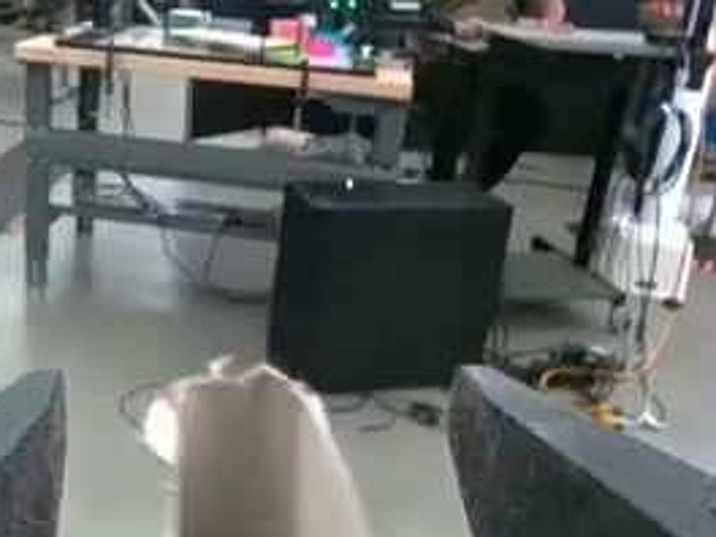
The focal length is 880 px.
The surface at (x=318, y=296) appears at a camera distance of 7.9 feet.
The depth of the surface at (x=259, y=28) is 10.4 feet.
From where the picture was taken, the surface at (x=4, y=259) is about 9.9 feet away.
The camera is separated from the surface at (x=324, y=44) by 10.1 feet.
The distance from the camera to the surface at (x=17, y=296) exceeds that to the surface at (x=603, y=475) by 8.8 feet.
